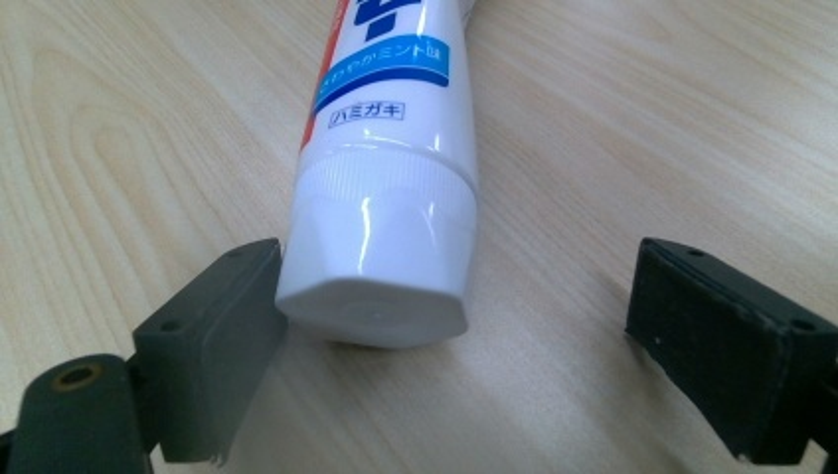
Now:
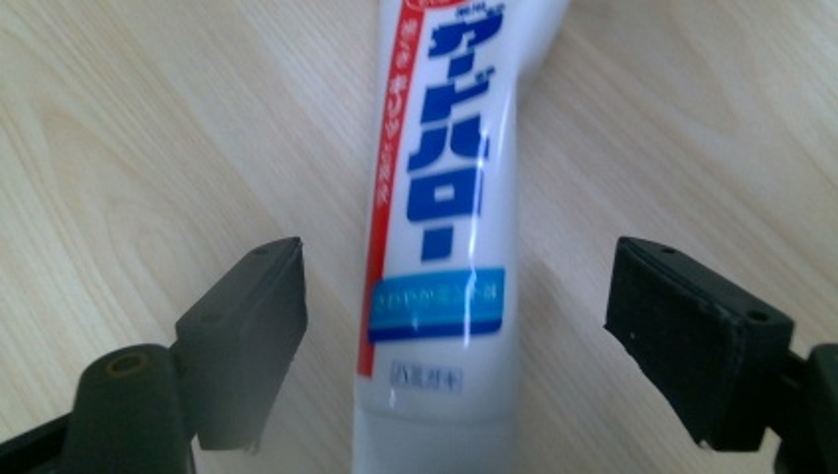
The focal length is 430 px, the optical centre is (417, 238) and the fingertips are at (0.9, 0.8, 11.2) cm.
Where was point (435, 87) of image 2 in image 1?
out of view
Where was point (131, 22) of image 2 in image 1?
out of view
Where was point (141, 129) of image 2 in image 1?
[124, 57]
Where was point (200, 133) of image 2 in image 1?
[179, 58]
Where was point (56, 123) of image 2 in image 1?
[46, 56]
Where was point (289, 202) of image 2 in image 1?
[253, 100]
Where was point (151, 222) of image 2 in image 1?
[115, 121]
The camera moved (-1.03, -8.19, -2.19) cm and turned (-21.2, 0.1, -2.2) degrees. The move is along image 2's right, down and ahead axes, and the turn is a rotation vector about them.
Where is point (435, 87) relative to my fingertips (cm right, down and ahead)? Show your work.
Same point in image 1: out of view, so can't triangulate
Estimated depth ~ 10.7 cm
Right of the camera = (x - centre x) * depth / focal length = (435 - 417) * 10.7 / 430 = 0.4 cm
Down from the camera = (y - centre y) * depth / focal length = (87 - 238) * 10.7 / 430 = -3.8 cm
Offset = (right, down, depth) - fingertips = (0.4, -3.8, 10.7) - (0.9, 0.8, 11.2) = (-0.5, -4.6, -0.5) cm
Would the fingertips close on that exact spot? no
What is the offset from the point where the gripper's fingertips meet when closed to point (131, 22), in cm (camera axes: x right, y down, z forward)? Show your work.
Same point in image 1: out of view, so can't triangulate
Estimated depth ~ 14.3 cm
Right of the camera = (x - centre x) * depth / focal length = (131 - 417) * 14.3 / 430 = -9.5 cm
Down from the camera = (y - centre y) * depth / focal length = (22 - 238) * 14.3 / 430 = -7.2 cm
Offset = (right, down, depth) - fingertips = (-9.5, -7.2, 14.3) - (0.9, 0.8, 11.2) = (-10.4, -8.0, 3.1) cm
Would the fingertips close on that exact spot? no
